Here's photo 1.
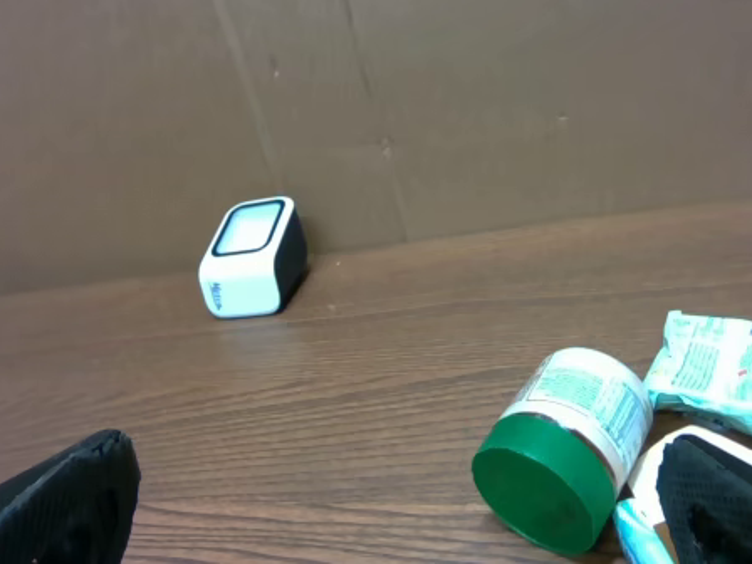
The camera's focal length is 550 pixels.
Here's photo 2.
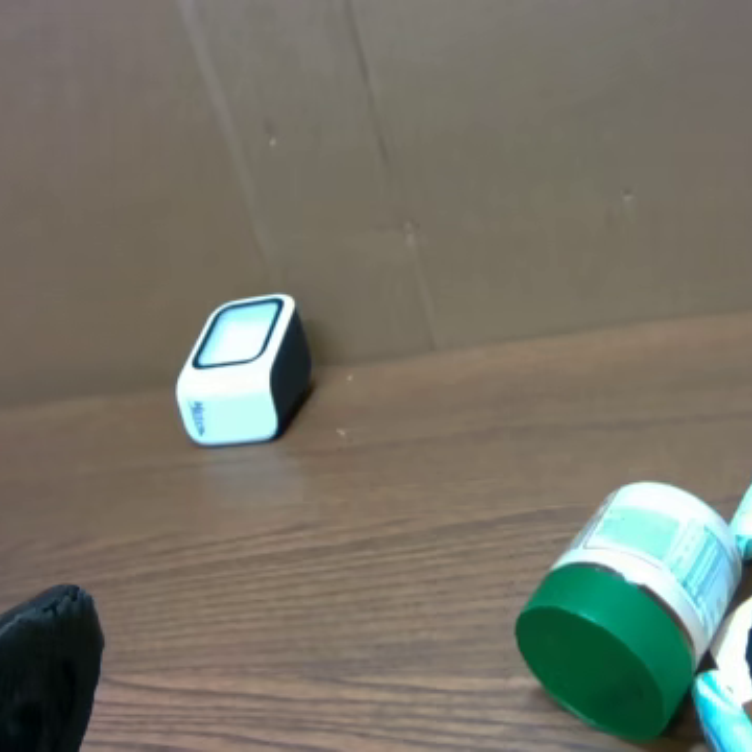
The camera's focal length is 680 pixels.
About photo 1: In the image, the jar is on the right.
